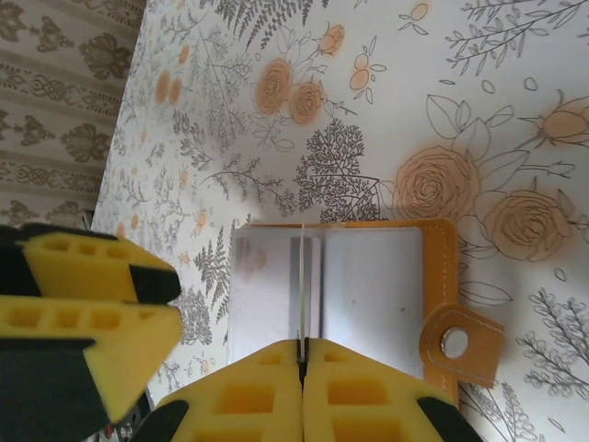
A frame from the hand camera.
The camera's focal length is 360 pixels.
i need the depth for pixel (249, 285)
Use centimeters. 21.3 cm.
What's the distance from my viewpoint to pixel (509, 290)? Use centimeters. 13.5 cm.
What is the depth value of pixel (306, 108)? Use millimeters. 229 mm.
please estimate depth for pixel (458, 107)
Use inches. 6.1 in.
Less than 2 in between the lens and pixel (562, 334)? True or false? False.
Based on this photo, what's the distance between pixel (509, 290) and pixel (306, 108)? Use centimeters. 15.5 cm.
